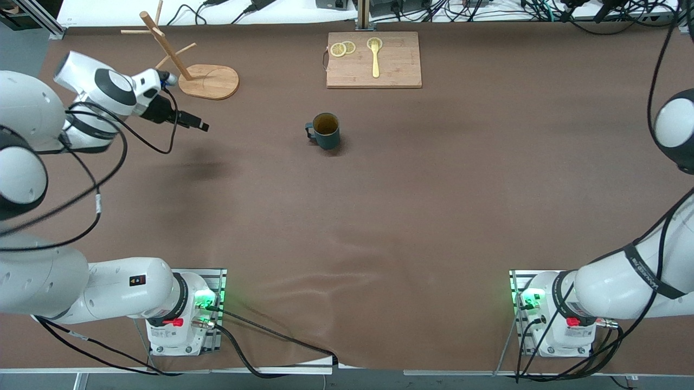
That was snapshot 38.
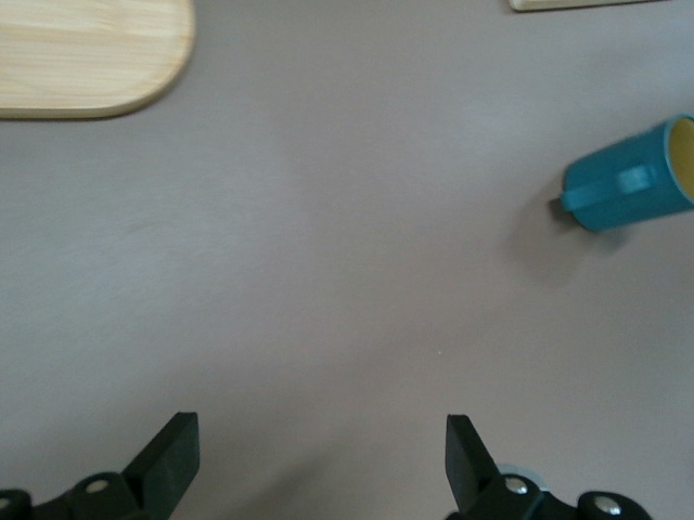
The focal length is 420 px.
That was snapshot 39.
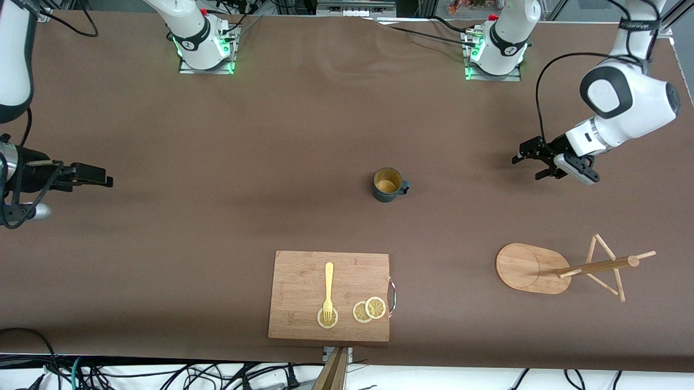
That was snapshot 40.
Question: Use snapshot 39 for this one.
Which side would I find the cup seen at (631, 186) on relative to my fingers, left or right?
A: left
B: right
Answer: B

